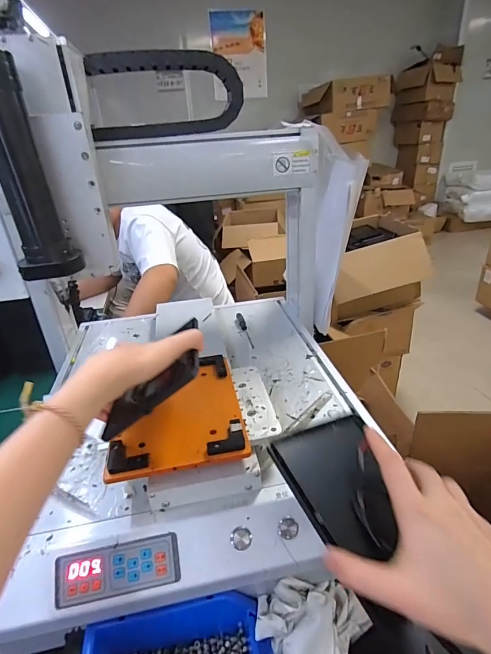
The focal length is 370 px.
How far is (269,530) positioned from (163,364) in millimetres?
207

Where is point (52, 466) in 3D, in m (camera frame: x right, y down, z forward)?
(-0.132, 0.096, 0.256)

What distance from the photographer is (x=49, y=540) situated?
0.375m

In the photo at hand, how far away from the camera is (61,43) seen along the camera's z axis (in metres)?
0.465

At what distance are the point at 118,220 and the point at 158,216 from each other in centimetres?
13.9

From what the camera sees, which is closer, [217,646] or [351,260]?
[217,646]

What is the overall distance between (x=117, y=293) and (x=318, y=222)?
1.406 meters

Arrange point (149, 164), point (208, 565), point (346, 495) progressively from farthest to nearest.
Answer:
point (149, 164) → point (208, 565) → point (346, 495)

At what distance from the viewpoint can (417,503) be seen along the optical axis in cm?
27.2

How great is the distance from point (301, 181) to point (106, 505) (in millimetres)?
572

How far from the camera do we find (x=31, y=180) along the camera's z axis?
46.3cm

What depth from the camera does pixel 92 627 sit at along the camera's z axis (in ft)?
1.197

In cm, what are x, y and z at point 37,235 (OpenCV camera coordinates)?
(-26.7, -11.7, 48.2)

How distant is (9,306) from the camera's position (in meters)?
0.948

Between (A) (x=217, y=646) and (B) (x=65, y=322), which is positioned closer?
(A) (x=217, y=646)

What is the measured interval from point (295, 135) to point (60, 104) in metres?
0.360

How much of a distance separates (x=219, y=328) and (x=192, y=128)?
35.1 cm

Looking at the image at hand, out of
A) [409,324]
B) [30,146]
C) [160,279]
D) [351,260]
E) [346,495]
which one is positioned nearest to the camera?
[346,495]

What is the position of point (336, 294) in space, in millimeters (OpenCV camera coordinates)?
(398, -143, 1647)

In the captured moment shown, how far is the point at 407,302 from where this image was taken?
1.712 m

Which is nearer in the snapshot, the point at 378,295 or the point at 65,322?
the point at 65,322

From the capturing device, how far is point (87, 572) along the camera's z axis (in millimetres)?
359

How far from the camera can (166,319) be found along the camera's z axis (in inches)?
29.95
